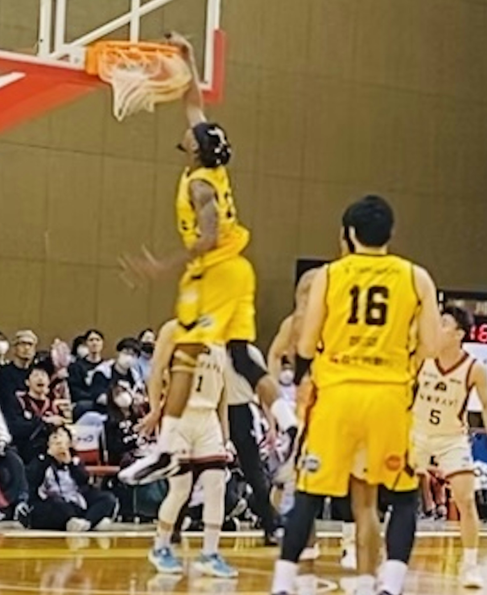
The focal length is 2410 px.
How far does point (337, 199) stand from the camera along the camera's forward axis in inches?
1100

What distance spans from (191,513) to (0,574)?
19.7ft

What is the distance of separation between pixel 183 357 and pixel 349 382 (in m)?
2.76

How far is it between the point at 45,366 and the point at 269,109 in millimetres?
7580

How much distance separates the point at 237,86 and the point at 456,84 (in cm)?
360

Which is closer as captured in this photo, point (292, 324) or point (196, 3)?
point (292, 324)

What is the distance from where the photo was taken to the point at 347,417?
10.2 meters

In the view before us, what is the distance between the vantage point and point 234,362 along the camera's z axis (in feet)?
43.0

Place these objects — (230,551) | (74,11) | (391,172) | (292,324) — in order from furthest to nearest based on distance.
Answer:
(391,172), (74,11), (230,551), (292,324)

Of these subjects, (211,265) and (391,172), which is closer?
(211,265)

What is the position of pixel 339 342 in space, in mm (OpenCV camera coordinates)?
(408, 190, 10287)

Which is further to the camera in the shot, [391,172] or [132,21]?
[391,172]

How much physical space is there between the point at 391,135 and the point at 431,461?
14145 mm

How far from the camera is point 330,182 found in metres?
27.9

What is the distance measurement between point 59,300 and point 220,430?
40.8ft

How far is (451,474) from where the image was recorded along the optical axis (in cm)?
1442

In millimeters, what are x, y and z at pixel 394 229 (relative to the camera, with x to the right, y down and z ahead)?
(1662, -754, 26544)

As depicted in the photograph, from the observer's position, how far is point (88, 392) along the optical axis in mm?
21151

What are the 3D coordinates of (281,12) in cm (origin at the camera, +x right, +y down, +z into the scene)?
(43, -322, 2714)

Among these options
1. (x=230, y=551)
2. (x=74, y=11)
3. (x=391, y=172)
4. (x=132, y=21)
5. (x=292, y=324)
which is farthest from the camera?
(x=391, y=172)

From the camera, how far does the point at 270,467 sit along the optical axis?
19452 millimetres

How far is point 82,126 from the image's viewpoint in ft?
83.7

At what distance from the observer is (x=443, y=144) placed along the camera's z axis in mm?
29056
